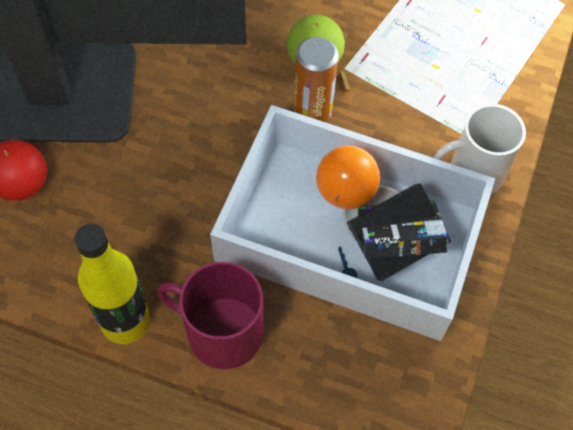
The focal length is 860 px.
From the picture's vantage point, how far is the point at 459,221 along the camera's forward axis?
1.116 metres

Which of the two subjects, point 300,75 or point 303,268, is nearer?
point 303,268

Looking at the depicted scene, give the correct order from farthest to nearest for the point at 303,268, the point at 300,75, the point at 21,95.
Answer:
the point at 21,95
the point at 300,75
the point at 303,268

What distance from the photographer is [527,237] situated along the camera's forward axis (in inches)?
82.50

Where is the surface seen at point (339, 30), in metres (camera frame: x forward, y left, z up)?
(1.185, -0.074, 0.255)

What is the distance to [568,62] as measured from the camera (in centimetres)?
234.8

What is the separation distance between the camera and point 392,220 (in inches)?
40.69

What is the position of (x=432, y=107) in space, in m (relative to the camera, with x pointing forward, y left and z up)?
(1.202, -0.207, 0.152)

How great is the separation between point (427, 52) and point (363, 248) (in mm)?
372

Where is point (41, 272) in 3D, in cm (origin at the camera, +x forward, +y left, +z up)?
(107.6, 30.5, -7.2)

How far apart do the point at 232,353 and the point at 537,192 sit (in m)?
1.389

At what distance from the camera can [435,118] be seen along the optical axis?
3.916ft

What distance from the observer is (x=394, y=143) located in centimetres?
117.3

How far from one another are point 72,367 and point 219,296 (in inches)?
39.07

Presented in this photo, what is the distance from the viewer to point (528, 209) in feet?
6.997

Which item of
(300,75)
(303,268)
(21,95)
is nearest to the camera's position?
(303,268)

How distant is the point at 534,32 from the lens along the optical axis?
126.8cm

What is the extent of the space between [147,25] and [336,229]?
0.351 meters

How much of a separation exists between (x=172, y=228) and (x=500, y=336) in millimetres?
1113

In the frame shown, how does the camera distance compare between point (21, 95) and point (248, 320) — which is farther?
point (21, 95)

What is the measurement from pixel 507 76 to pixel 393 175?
0.252 m

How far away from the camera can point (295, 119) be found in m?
1.100

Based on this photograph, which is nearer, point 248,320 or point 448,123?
point 248,320
